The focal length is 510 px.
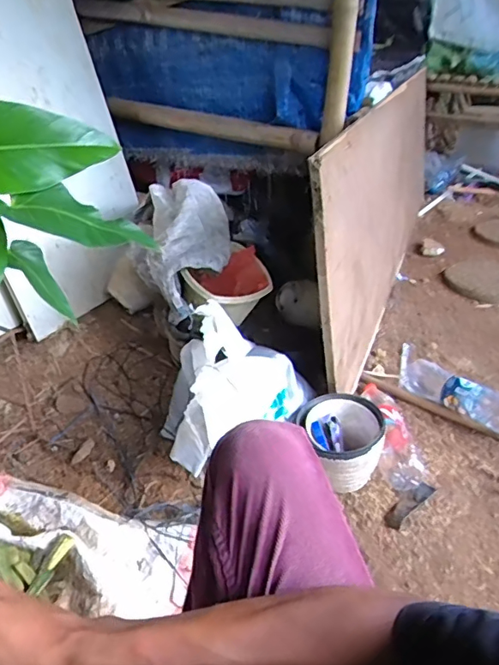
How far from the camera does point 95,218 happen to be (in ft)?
2.24

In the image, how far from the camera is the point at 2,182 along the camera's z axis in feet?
2.11

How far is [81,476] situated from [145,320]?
2.025ft

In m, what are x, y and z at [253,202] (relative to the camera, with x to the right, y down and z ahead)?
(0.014, -0.455, 1.773)

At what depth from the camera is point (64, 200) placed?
68.4cm

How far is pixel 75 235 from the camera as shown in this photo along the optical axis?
66.6 centimetres

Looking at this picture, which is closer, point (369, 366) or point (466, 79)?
point (369, 366)

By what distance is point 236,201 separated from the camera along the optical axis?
1.80m

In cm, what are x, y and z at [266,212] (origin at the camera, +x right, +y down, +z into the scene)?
(5.9, -42.6, 178.7)

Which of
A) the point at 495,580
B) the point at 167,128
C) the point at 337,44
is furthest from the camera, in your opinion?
the point at 167,128

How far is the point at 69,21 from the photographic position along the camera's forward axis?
4.931ft

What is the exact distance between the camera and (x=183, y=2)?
1.51 metres

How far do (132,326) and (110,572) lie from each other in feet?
2.71

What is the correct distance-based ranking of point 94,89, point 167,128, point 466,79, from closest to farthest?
point 94,89 → point 167,128 → point 466,79

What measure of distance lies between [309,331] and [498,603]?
0.78 m

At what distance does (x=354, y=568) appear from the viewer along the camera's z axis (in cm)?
45.8

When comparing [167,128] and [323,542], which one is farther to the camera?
[167,128]

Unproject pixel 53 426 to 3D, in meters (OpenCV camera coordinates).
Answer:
(-0.476, 0.228, 1.230)

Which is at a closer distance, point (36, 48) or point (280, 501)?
point (280, 501)

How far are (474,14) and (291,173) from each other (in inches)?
60.69

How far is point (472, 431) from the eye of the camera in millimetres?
1194

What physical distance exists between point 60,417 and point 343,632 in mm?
1033

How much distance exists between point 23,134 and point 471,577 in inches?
39.27
